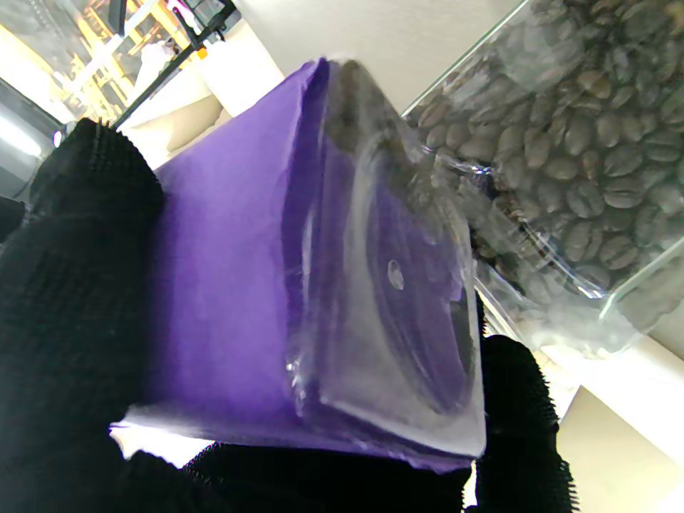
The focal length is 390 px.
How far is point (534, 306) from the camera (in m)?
0.12
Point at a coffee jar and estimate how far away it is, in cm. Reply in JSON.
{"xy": [240, 285], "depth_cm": 5.9}
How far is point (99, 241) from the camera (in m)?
0.06
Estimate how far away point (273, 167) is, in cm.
6.2
